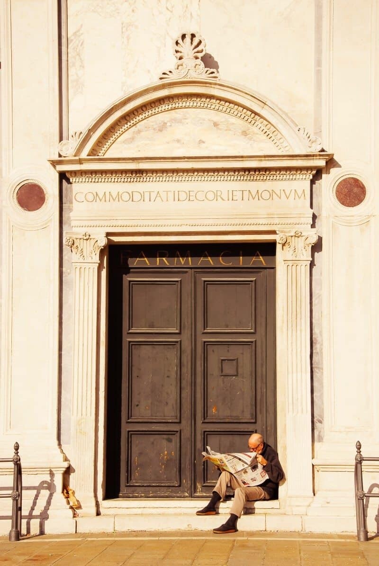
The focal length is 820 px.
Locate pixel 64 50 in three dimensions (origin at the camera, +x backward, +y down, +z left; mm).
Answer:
(-10367, -2919, 1576)

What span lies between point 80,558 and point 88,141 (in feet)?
16.0

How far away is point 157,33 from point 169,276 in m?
3.04

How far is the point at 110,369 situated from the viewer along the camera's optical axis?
10.3 m

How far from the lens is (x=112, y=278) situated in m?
10.4

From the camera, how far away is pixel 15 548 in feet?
28.8

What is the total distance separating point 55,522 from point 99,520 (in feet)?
1.66

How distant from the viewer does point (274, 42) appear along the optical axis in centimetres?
1019

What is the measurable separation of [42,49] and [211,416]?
5046mm

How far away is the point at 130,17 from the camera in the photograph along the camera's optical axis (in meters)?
10.4

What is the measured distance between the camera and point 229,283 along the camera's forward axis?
1032 centimetres

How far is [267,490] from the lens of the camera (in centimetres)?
966

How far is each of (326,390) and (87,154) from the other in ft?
13.3

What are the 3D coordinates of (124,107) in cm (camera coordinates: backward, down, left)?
(-1013, -215, 79)

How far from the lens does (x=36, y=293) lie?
1014 centimetres

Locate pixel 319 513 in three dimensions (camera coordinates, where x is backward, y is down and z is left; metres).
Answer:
(-9.45, 2.64, -1.49)

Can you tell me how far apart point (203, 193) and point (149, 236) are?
2.80ft

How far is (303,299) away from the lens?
9867mm
